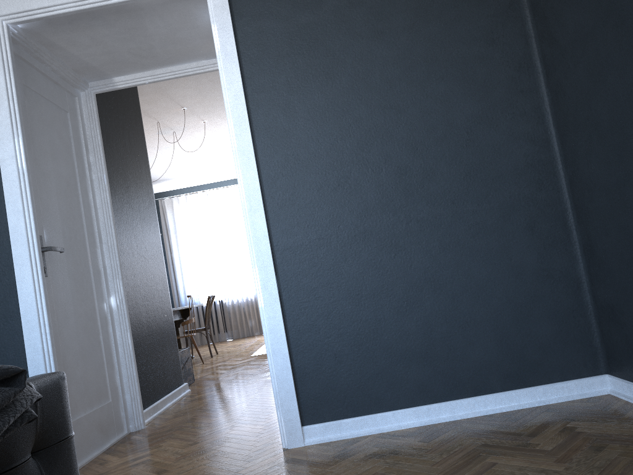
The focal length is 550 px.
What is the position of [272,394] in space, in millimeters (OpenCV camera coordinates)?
(-304, 1023, 3776)

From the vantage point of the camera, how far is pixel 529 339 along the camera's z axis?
2.43 m

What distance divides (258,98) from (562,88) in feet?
4.40

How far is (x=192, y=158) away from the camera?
8.60m

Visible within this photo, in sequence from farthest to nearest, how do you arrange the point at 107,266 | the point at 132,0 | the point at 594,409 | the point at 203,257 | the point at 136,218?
the point at 203,257, the point at 136,218, the point at 107,266, the point at 132,0, the point at 594,409

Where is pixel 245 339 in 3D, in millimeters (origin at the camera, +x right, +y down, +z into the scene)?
(-1206, 1593, 9336)

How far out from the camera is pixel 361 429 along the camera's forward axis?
242 cm

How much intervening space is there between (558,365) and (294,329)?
3.86ft

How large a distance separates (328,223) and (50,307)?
1.46 meters

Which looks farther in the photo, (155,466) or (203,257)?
(203,257)

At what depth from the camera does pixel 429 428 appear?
2344 millimetres

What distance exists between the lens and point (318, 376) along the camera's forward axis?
2.45m

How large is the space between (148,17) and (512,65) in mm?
1864

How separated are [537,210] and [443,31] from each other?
928 mm

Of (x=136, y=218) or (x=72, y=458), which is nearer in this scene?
(x=72, y=458)

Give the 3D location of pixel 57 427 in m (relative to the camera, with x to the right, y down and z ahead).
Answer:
(-0.76, 0.53, 1.61)

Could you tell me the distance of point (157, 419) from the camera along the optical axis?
362 centimetres

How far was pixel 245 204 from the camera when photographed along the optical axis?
8.21 ft

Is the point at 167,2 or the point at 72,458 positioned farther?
the point at 167,2

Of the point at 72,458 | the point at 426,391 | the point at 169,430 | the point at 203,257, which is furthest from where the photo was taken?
the point at 203,257

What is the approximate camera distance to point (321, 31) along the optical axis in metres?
2.56

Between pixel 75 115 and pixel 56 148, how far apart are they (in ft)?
1.36

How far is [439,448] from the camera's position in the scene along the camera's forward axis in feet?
6.76
